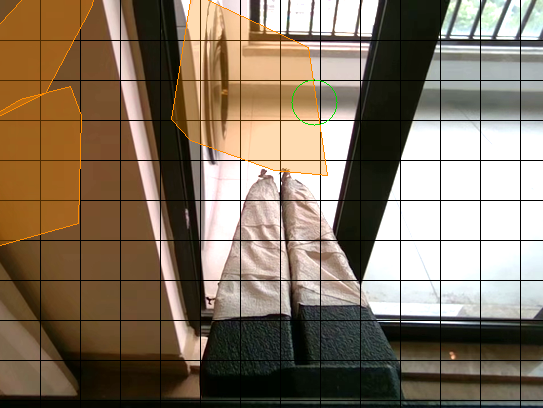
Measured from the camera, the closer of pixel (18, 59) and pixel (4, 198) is pixel (18, 59).
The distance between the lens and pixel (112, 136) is 57.6 centimetres.
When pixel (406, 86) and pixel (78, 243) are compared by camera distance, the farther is pixel (78, 243).
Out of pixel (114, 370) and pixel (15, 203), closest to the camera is pixel (15, 203).
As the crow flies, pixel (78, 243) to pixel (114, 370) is 58.6 centimetres.
